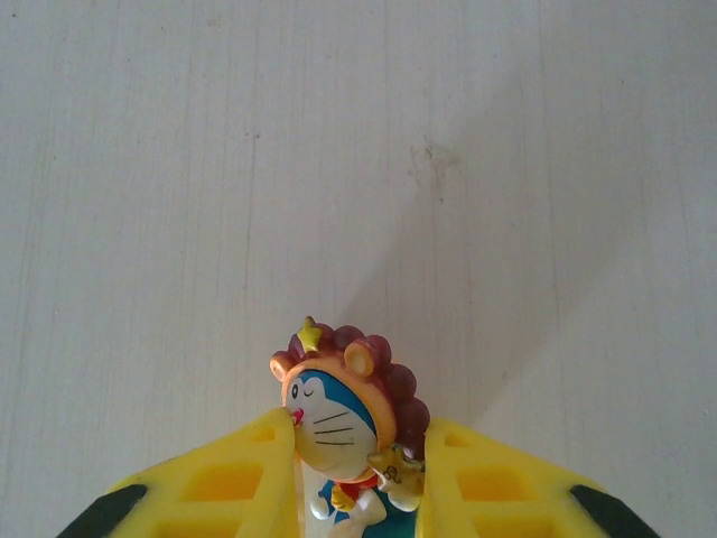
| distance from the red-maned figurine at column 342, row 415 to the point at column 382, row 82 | 0.09 metres |
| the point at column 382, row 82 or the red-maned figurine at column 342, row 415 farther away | the point at column 382, row 82 |
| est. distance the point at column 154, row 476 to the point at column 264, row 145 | 0.09 metres |
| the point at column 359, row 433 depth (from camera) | 0.09 metres |
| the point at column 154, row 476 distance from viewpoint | 0.07 metres |
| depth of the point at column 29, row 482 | 0.11 metres |
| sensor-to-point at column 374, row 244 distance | 0.11 metres |
